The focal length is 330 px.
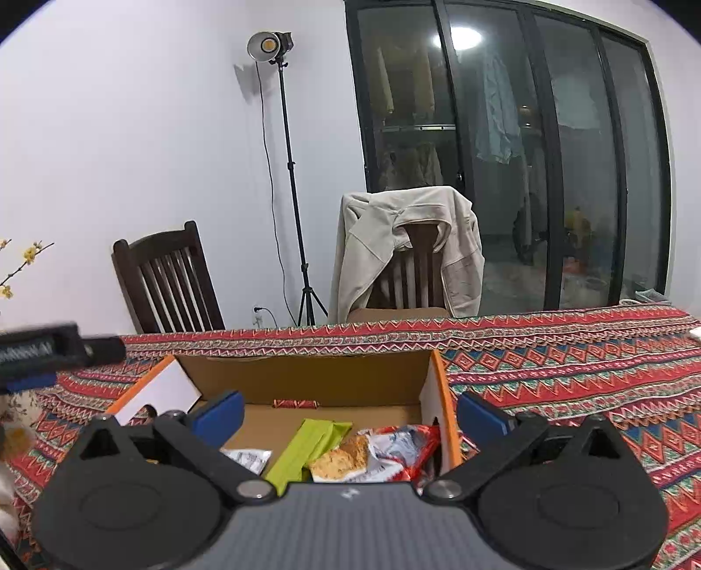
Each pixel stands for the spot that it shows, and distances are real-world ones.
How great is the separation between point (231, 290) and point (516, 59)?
2.282 meters

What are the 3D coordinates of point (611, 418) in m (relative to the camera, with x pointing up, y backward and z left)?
(-0.111, -0.257, -0.283)

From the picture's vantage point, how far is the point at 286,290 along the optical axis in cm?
180.7

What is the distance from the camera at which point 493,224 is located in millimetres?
2085

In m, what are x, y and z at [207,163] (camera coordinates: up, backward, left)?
(0.623, -1.129, 0.591)

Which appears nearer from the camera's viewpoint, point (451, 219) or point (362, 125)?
point (451, 219)

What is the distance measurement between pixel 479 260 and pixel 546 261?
107.0 centimetres

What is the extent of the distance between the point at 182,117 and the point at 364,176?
103.9 centimetres

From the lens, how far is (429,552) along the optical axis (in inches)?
1.56

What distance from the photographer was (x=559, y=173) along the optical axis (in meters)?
1.549

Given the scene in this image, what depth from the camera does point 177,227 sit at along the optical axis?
0.977 metres

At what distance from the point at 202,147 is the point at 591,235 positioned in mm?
2323

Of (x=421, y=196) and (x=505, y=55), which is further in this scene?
(x=505, y=55)

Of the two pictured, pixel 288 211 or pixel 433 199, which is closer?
pixel 433 199

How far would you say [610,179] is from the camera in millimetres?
1526

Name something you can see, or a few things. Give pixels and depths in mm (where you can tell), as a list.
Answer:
- white packet [248,458]
- red-and-silver wrapper [405,443]: 249 mm
- green packet [309,447]: 273 mm
- orange snack packet [340,458]: 230 mm

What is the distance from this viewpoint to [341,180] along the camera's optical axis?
1.667 meters

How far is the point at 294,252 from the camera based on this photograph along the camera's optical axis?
1738 mm
